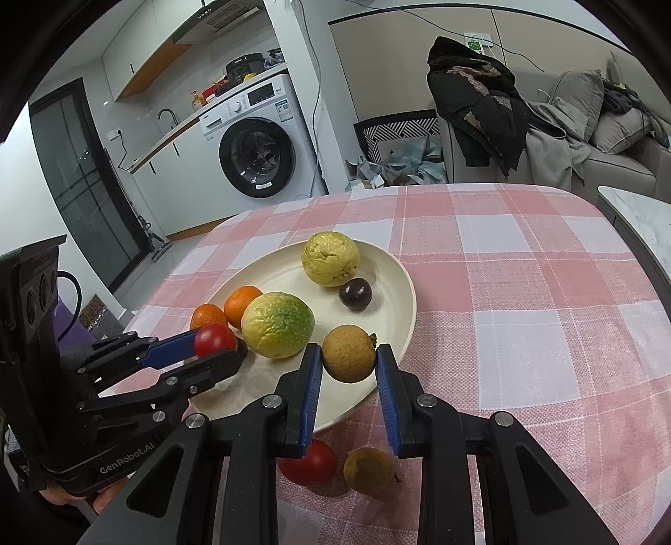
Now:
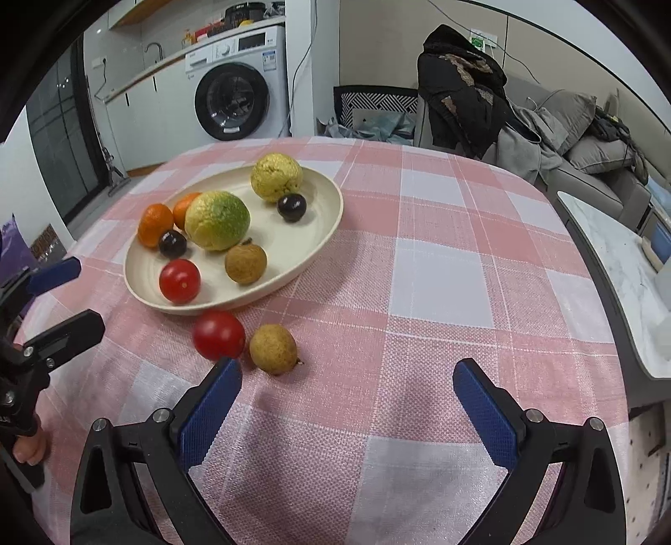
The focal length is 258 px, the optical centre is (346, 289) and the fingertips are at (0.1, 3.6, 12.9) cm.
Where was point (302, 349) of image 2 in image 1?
[398, 468]
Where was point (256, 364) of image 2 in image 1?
[352, 487]
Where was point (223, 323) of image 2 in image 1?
[313, 451]
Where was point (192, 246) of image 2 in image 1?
[256, 354]
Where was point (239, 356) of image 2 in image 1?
[332, 479]
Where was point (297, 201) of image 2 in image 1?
[361, 288]
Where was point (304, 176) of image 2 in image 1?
[360, 253]
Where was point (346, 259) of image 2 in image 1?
[427, 351]
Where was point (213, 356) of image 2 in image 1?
[304, 481]
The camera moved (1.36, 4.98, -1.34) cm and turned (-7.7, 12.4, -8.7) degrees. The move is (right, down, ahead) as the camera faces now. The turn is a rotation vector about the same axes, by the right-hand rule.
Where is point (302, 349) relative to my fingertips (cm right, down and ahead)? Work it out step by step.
Same point in image 1: (398, 468)
Lens distortion: too large to triangulate
Estimated depth ≈ 15.5 cm
Right of the camera ≈ -2.8 cm
Down from the camera ≈ 3.7 cm
From the fingertips = (right, down, depth) − fingertips = (-2.8, 3.7, 15.5) − (0.1, 3.6, 12.9) = (-2.9, 0.1, 2.6) cm
Between the fingers? no
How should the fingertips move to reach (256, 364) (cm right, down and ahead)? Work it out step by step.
Same point in image 1: (352, 487)
Lens distortion: too large to triangulate
Estimated depth ≈ 13.3 cm
Right of the camera ≈ -5.0 cm
Down from the camera ≈ 4.2 cm
From the fingertips = (right, down, depth) − fingertips = (-5.0, 4.2, 13.3) − (0.1, 3.6, 12.9) = (-5.1, 0.6, 0.4) cm
Between the fingers? no
